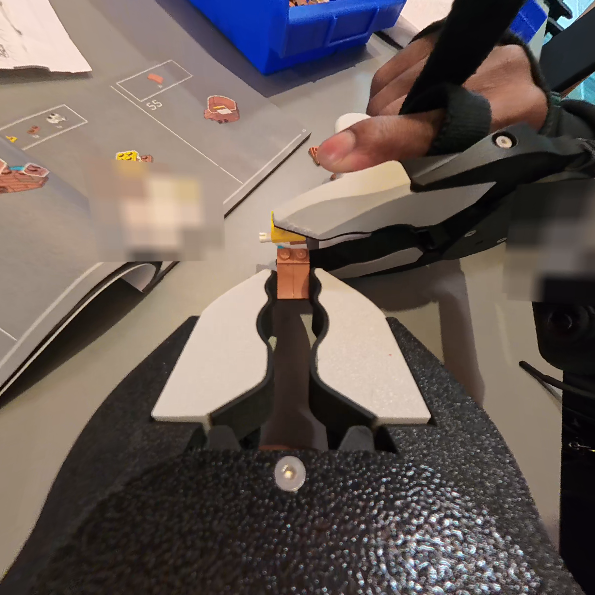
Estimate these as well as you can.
**Could you tell me how far apart pixel x=6, y=265 and pixel x=585, y=439 really are? Reply in plain English.**
Around 364 mm, point to point.

**Could you tell me how far apart pixel x=355, y=178 and pixel x=227, y=570 really are? Reply in plain English.**
Around 115 mm, point to point.

**Could you tell me how far apart pixel x=24, y=124 and pixel x=551, y=343 really are? Reply in plain English.**
Around 318 mm, point to point.

**From the camera's point of view, is pixel x=227, y=570 or pixel x=24, y=124 farther away? Reply in plain English.**
Pixel x=24, y=124, it's more distant.

**Can you tell how far pixel x=39, y=322 is from the camera? Reply in plain English.**
It's 102 mm away.

**what depth is pixel x=585, y=439 at
Reply in plain English.**
Depth: 202 mm.

